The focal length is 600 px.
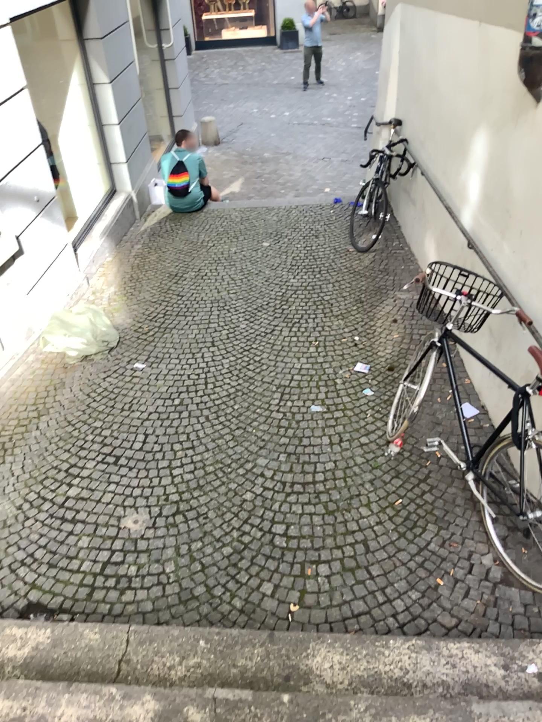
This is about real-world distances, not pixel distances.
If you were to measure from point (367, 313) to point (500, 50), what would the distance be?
2104 millimetres

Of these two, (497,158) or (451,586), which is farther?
(497,158)

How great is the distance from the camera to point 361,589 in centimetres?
266

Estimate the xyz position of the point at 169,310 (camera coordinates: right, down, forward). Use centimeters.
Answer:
(-82, -35, 490)

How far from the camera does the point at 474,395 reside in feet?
11.7

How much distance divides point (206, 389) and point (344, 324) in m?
1.27

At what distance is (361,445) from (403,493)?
0.43 metres

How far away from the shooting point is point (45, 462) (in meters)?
3.44

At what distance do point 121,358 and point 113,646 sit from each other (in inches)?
91.8

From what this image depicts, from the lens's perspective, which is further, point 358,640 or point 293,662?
point 358,640

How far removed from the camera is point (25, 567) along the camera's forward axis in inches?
113

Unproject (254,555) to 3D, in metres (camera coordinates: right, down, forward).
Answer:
(-0.07, 0.96, 2.86)

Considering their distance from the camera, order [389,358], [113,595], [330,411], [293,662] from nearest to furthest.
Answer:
[293,662] → [113,595] → [330,411] → [389,358]

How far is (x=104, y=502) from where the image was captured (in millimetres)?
3182

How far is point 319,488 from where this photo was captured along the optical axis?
321 centimetres

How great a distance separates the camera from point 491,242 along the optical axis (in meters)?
3.43

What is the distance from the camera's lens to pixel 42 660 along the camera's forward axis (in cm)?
225

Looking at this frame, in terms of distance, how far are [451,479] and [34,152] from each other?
3544mm

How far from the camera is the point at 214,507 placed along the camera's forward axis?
313cm

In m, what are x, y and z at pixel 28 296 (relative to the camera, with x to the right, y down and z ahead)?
(-1.74, -0.41, 4.32)

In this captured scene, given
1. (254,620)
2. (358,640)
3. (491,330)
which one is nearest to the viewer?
(358,640)

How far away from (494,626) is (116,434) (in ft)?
7.49

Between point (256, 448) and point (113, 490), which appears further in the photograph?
point (256, 448)
